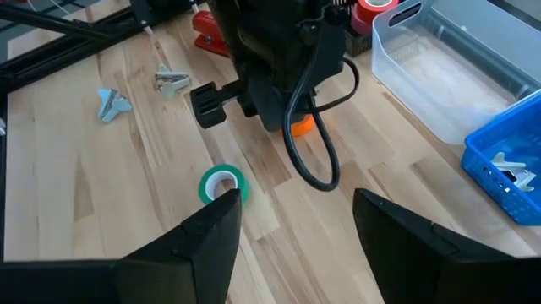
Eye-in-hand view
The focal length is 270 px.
Q1. The green roll - right of the hand or not?
A1. no

Q2. Distance, please: fingertips to the blue bin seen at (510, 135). Answer in inches.
A2. Approximately 14.7 in.

Q3. depth of the green roll
Answer in inches.
A3. The green roll sits about 14.2 in away.

